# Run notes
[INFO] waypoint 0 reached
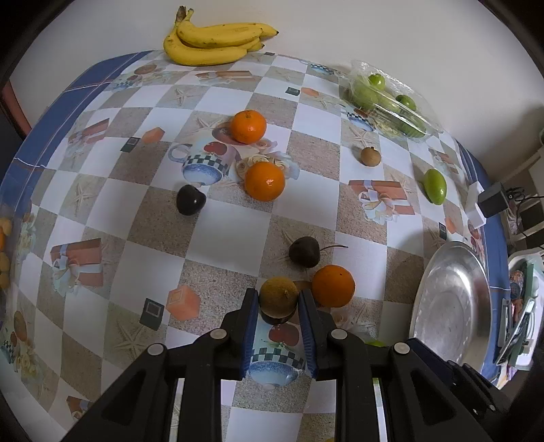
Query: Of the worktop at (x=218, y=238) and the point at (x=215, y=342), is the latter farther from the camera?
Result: No.
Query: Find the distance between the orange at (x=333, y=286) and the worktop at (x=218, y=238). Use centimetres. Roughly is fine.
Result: The distance is about 11 cm.
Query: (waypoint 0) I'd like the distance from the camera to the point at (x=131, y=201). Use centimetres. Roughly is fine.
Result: Close to 18 cm.
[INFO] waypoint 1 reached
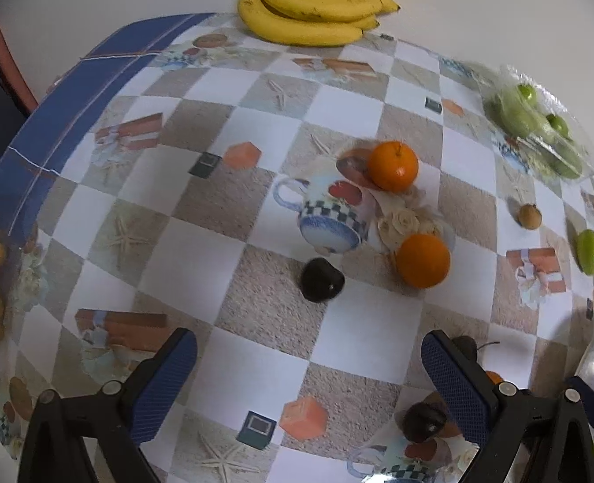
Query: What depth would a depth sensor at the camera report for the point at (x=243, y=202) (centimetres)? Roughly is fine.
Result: Approximately 20 cm.
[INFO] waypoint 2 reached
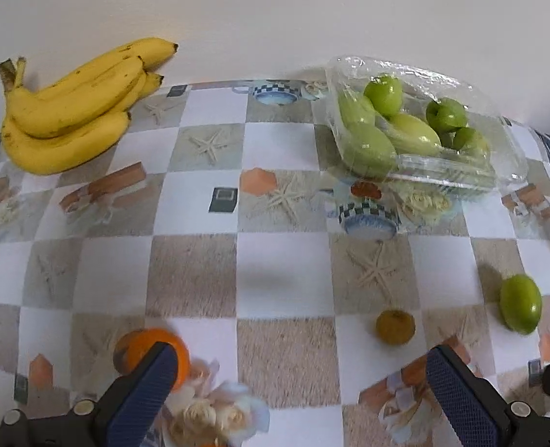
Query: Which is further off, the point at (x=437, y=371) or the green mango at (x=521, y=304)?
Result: That would be the green mango at (x=521, y=304).
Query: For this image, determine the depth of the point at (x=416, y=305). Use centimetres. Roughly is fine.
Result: Somewhere near 20 cm.
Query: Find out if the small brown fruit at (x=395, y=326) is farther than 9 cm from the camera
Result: Yes.
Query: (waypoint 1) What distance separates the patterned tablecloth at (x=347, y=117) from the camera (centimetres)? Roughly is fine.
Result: The camera is 23 cm from the patterned tablecloth at (x=347, y=117).
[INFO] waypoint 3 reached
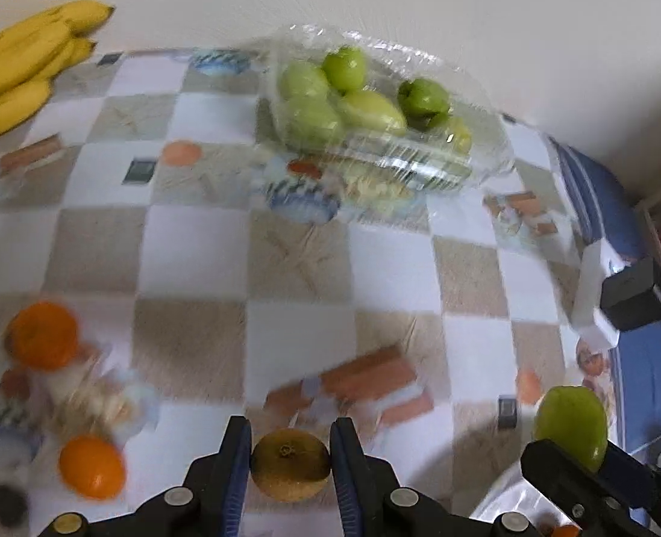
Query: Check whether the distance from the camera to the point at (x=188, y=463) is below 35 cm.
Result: Yes.
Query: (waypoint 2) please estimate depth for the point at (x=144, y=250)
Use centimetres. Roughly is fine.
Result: Estimated at 21 cm.
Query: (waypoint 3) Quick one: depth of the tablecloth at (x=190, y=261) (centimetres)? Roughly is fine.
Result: I'd estimate 21 cm.
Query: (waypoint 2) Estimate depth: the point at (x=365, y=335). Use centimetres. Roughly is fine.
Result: 19 cm, roughly.
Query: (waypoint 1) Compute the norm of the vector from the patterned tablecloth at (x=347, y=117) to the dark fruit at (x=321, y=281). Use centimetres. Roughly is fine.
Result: My estimate is 16 cm.
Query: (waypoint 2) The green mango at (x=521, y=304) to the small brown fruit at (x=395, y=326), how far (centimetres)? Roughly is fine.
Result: Straight line: 11 cm.
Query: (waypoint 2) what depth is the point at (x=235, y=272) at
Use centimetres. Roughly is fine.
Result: About 21 cm.
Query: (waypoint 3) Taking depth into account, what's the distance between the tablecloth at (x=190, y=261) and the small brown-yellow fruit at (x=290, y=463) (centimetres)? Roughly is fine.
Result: ~15 cm
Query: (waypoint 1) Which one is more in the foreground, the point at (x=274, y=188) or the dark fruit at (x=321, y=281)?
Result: The dark fruit at (x=321, y=281) is nearer the lens.
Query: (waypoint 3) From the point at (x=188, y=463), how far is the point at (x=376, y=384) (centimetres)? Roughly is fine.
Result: My estimate is 12 cm.
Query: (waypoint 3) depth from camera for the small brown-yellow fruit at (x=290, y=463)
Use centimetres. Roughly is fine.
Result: 10 cm from the camera.
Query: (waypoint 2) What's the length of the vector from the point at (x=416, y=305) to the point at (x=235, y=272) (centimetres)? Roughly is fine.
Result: It comes to 14 cm.
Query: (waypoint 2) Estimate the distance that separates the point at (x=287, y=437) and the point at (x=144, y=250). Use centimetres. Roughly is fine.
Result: About 17 cm.
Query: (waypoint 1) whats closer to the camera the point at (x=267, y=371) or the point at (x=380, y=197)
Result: That's the point at (x=267, y=371).
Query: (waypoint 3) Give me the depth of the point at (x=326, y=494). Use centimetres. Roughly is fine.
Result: Estimated at 18 cm.
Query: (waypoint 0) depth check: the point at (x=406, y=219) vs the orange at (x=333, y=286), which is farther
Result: The more distant is the point at (x=406, y=219).
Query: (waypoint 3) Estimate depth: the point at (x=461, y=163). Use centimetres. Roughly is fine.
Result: Somewhere near 25 cm.
